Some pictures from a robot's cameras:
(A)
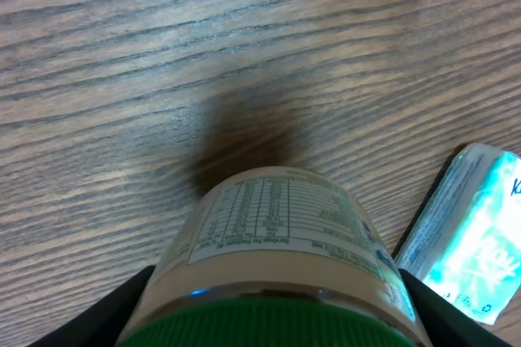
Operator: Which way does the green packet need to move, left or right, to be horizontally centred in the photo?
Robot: left
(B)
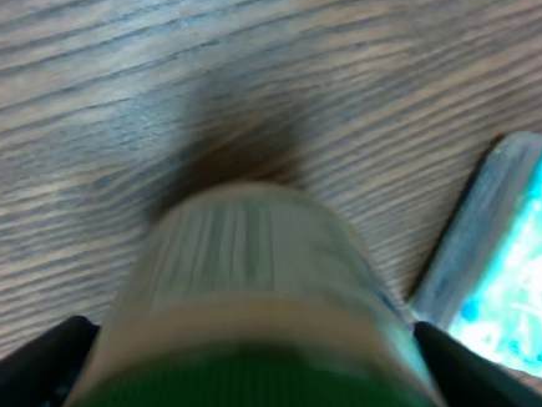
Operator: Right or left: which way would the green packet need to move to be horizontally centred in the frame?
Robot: left
